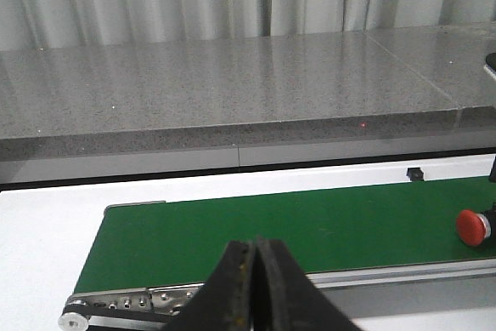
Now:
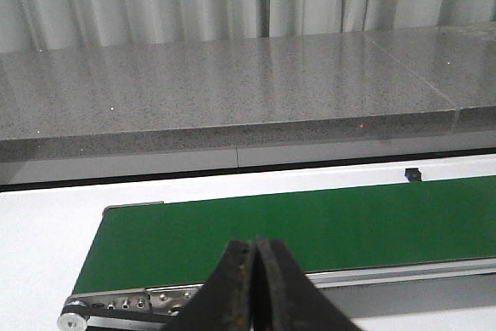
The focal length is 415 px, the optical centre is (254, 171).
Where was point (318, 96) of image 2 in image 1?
[320, 95]
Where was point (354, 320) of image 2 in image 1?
[355, 320]
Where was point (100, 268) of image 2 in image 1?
[101, 267]
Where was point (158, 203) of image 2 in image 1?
[159, 202]
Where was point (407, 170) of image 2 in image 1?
[409, 170]
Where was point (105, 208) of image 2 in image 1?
[106, 208]
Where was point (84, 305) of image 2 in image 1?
[85, 304]
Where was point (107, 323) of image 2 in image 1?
[109, 323]
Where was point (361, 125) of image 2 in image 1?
[363, 124]
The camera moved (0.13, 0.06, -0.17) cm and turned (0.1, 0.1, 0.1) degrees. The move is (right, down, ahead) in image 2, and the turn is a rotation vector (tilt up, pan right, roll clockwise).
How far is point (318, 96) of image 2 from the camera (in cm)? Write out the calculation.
Same point in image 1: (320, 95)
Lens distortion: small
Without the rotation = (320, 95) rotated by (-0.1, -0.1, -0.1) degrees = (319, 96)
Parallax in x = 319 − 318 = 1 px, too small to triangulate
Estimated depth ≈ 78.1 cm
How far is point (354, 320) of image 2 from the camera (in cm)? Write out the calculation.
Same point in image 1: (355, 320)
Lens distortion: small
Without the rotation = (355, 320) rotated by (-0.1, -0.1, -0.1) degrees = (355, 321)
Parallax in x = 355 − 354 = 1 px, too small to triangulate
Estimated depth ≈ 45.6 cm
